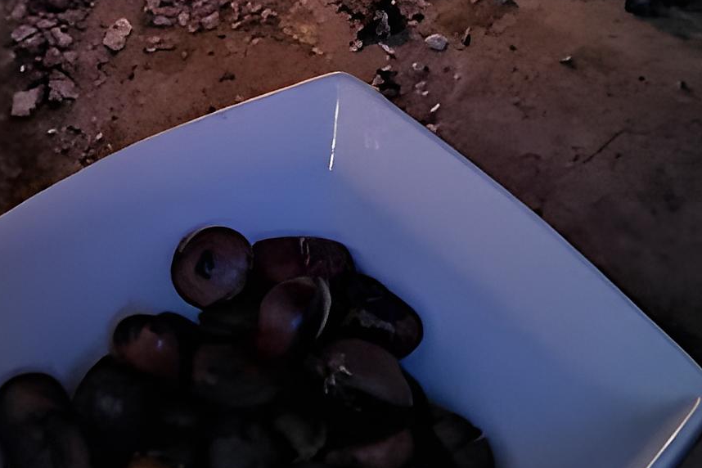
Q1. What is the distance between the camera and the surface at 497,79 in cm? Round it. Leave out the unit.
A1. 64

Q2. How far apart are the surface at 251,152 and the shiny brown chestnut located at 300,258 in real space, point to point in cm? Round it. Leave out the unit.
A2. 4

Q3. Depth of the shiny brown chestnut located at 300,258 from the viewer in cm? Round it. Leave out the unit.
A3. 46

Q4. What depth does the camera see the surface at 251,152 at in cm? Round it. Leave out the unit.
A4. 47

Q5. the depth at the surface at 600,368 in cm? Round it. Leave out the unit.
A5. 42

